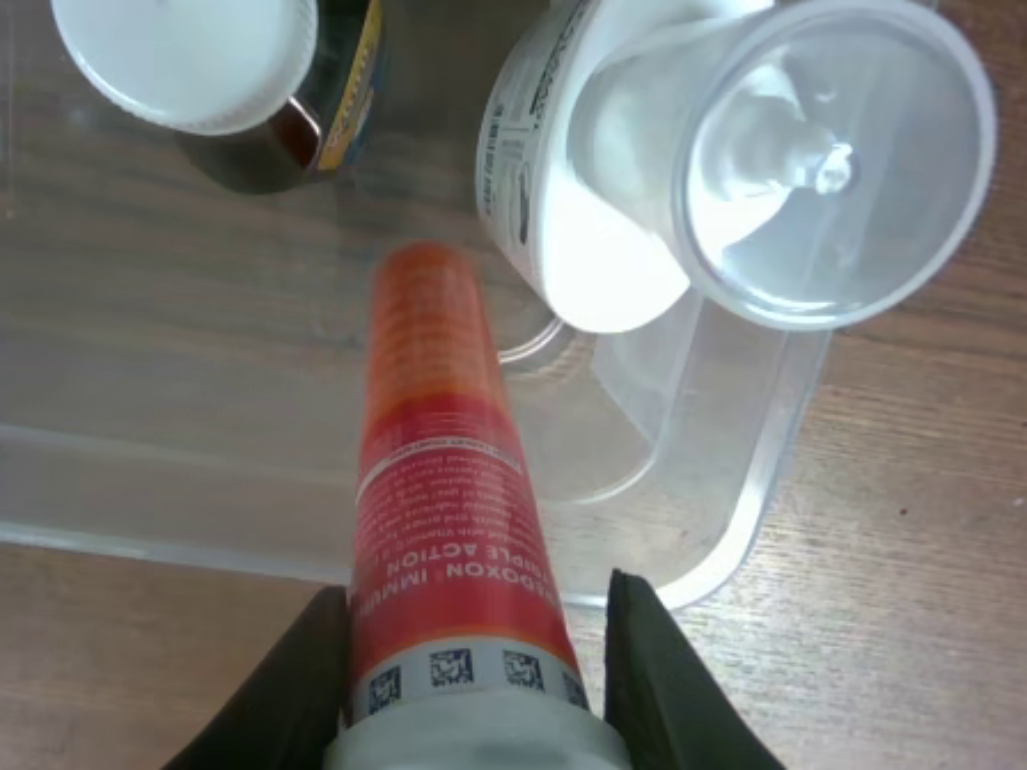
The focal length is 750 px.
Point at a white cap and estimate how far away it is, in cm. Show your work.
Position in the image: (184, 17)
Opposite edges: (65, 40), (315, 40)
Span in the image = 315 - 65 = 250 px
Real span ≈ 3.1 cm
Distance = focal length × real span / span in the image = 750 × 3.1 / 250 = 9.3 cm
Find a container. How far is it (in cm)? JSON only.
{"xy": [42, 338], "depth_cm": 21.9}
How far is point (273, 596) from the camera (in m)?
0.248
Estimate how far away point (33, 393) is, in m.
0.224
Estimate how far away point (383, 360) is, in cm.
13.8
